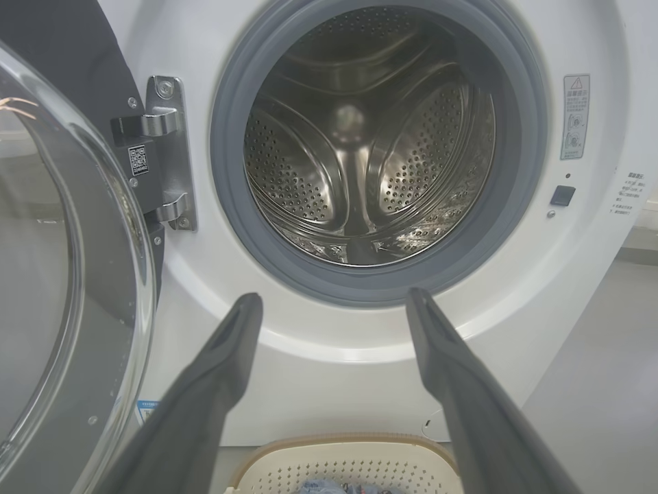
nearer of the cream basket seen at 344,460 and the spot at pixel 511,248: the spot at pixel 511,248
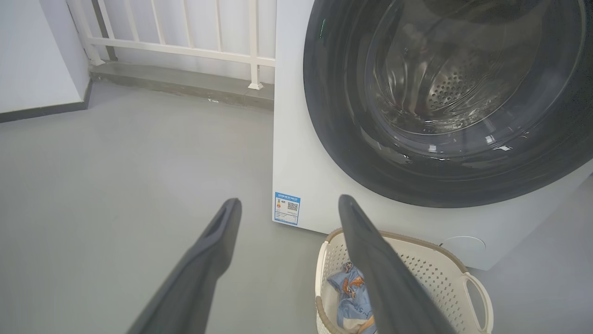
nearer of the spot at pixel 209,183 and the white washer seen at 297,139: the white washer seen at 297,139
